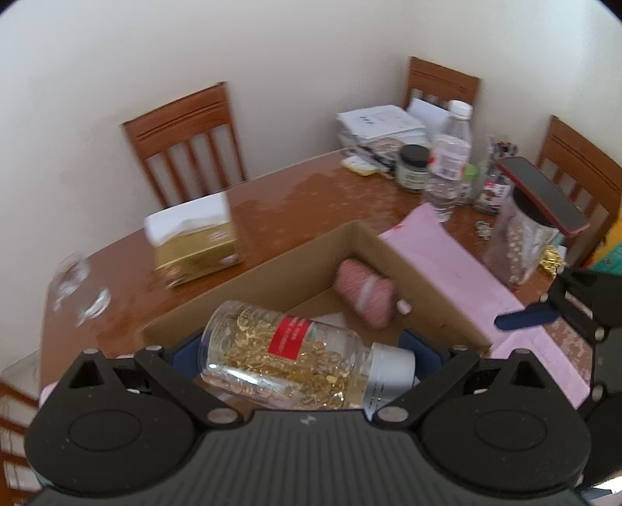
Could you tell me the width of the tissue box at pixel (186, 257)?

Close to 7.0 centimeters.

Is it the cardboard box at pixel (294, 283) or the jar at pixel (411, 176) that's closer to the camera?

The cardboard box is closer.

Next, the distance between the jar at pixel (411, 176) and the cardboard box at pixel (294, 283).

32.8 centimeters

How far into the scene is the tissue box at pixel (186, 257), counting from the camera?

It's roughly 40.4 centimeters from the lens.

